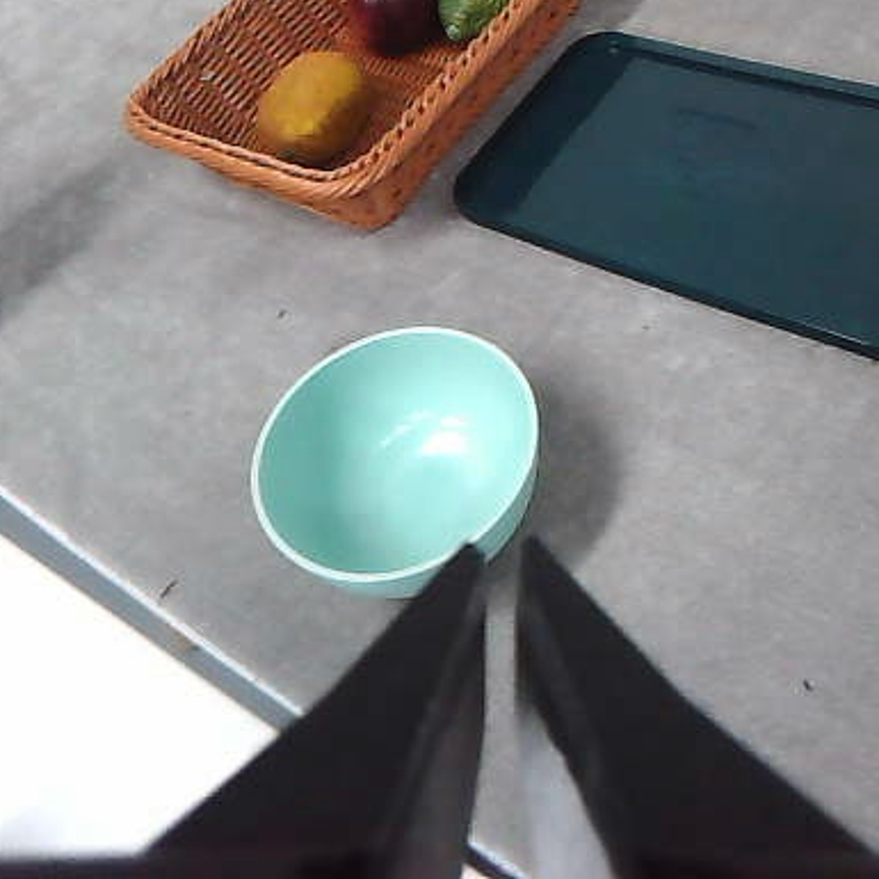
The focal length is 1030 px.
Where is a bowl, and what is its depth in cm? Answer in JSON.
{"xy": [398, 450], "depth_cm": 45.6}
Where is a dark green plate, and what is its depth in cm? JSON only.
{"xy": [820, 206], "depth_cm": 51.0}
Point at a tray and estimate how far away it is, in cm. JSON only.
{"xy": [190, 108], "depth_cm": 62.2}
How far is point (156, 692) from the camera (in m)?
0.431
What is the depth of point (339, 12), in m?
0.684
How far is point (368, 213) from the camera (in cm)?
55.7
